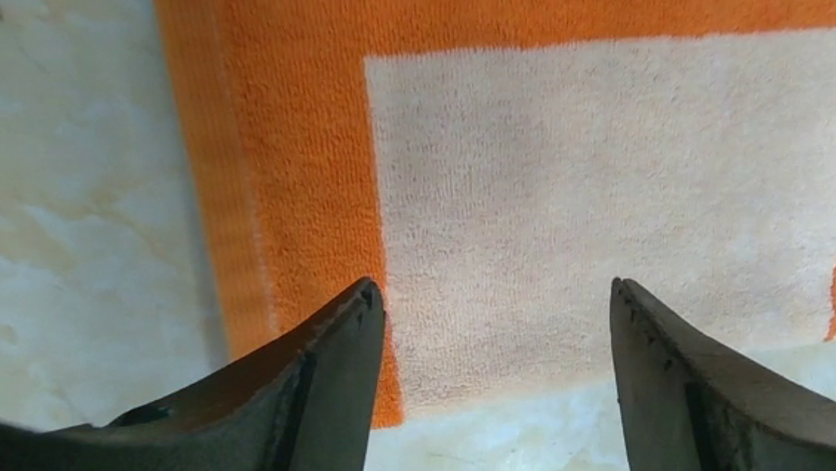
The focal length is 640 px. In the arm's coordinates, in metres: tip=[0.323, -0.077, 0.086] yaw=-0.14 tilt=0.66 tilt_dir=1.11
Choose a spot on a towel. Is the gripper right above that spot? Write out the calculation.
Towel: at (740, 91)
Where the gripper would land: (445, 217)
Error right in the picture ~ 0.109 m
Error up in the picture ~ 0.042 m
Picture right, in the arm's axes = (cos(yaw), sin(yaw)) = (cos(-0.14), sin(-0.14)) = (0.990, -0.140)
Picture up, in the arm's axes = (-sin(yaw), cos(yaw)) = (0.140, 0.990)
Move = error right * picture right + error up * picture up = 0.109 * (0.990, -0.140) + 0.042 * (0.140, 0.990) = (0.114, 0.026) m
Target = tip + move = (0.323, -0.077) + (0.114, 0.026) = (0.437, -0.051) m
Distance to move = sqrt(0.114**2 + 0.026**2) = 0.117 m
Lined up (within 0.02 m)? 0.117 >= 0.02, so no
